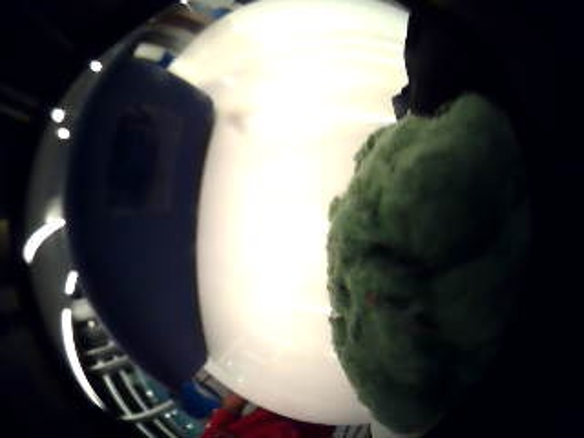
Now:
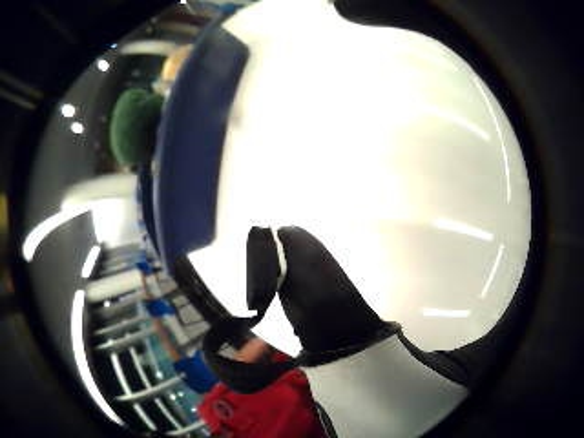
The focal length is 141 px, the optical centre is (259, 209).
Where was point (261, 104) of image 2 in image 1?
[261, 269]
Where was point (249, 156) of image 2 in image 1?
[243, 319]
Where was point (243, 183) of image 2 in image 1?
[237, 335]
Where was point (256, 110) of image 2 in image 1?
[252, 272]
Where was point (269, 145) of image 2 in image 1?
[270, 326]
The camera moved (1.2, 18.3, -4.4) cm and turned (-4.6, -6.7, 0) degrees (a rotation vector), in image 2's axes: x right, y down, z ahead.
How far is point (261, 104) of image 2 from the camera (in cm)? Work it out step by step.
In image 1: (261, 269)
Lens distortion: too large to triangulate
Depth by eye ~ 16.2 cm
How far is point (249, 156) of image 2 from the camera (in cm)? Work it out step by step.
In image 1: (243, 319)
Lens distortion: too large to triangulate
Depth by eye ~ 18.3 cm
